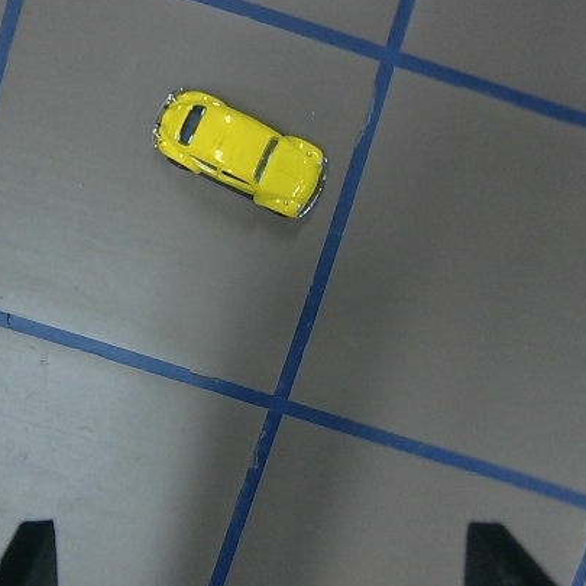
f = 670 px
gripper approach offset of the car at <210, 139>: 26.8 cm
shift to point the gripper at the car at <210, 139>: 0.8 cm to the left, then 12.8 cm up
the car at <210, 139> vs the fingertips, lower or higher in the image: higher
